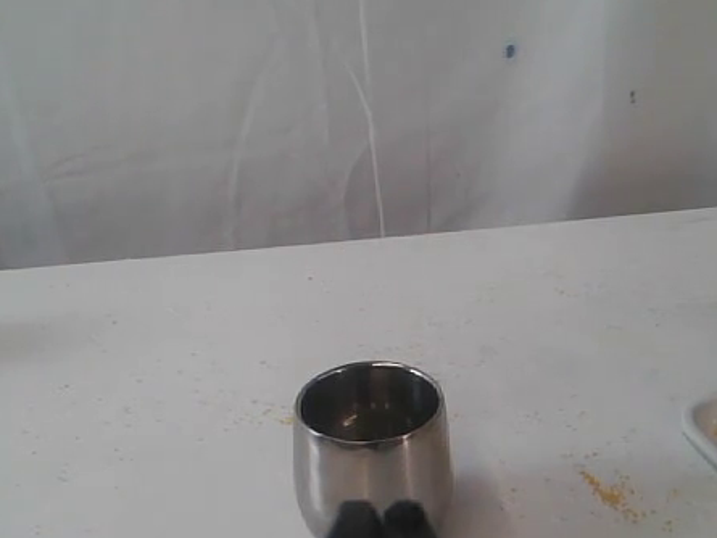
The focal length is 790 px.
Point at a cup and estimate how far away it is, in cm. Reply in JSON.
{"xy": [373, 446], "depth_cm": 32.7}
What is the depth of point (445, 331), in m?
0.564
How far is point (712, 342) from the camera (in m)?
0.526
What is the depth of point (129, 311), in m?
0.637
